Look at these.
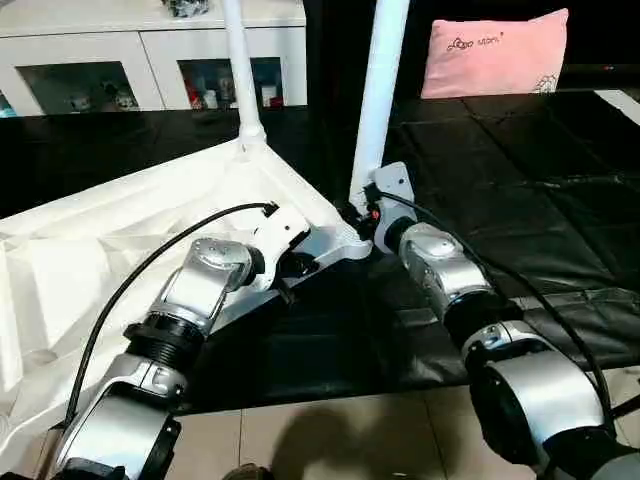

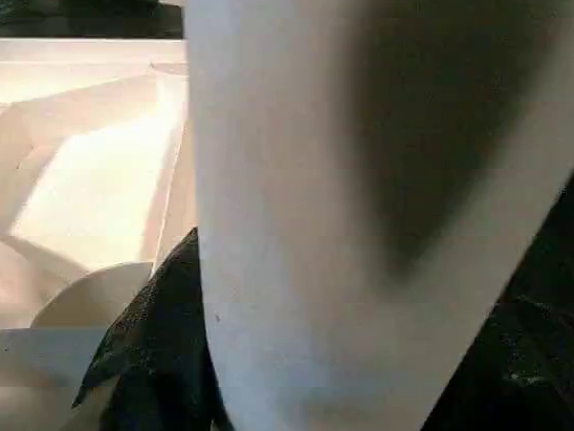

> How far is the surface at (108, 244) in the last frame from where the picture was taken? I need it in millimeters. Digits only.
198
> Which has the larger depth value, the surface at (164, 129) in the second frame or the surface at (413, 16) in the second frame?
surface at (164, 129) in the second frame
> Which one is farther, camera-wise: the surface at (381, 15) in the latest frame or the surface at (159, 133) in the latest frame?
surface at (159, 133) in the latest frame
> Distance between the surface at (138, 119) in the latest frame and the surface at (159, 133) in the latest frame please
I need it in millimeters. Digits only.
24
